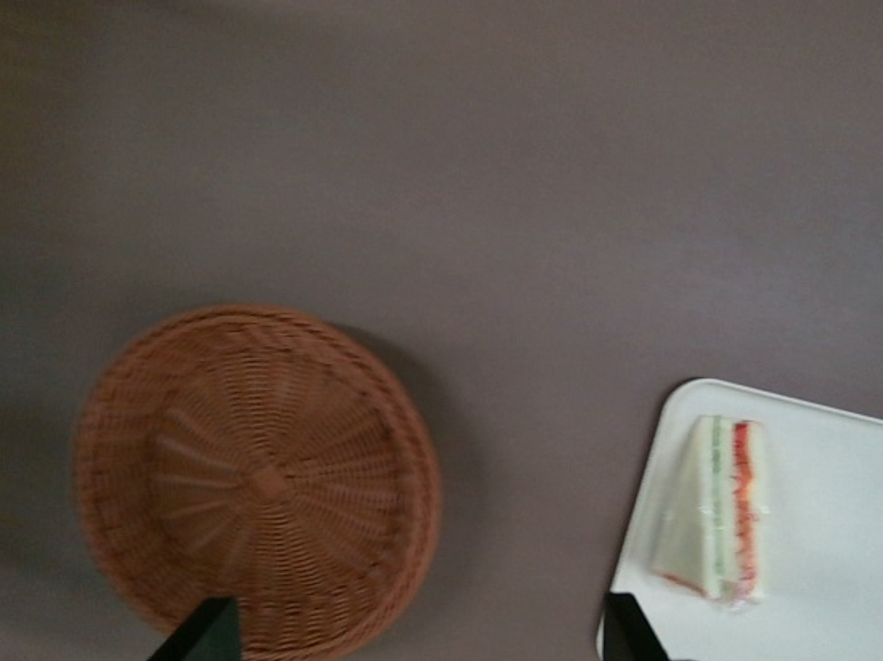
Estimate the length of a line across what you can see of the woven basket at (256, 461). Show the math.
True size: about 28.8 cm
Edge pixels: (84, 413), (432, 551)
Size in pixels = sqrt((432 - 84)^2 + (551 - 413)^2) = 374 px
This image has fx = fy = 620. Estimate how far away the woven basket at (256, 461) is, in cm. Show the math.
Depth = focal length * true size / size in pixels = 620 * 28.8 / 374 = 47.7 cm
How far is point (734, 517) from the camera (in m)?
0.477
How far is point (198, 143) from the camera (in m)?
0.490
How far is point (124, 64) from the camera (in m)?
0.485
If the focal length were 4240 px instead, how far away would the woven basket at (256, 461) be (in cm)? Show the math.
Depth = focal length * true size / size in pixels = 4240 * 28.8 / 374 = 326.5 cm
